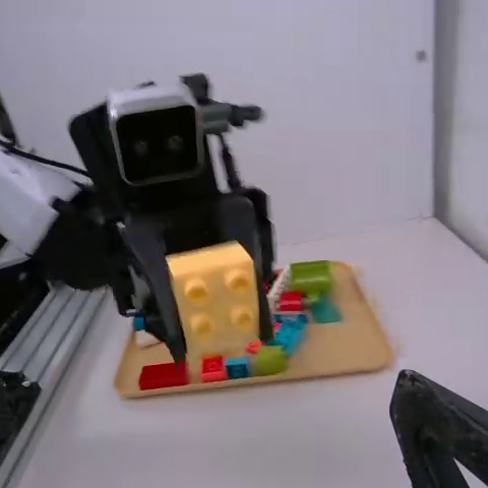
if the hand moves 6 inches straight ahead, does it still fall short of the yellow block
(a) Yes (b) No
b
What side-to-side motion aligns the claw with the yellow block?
Right 0.2 inches.
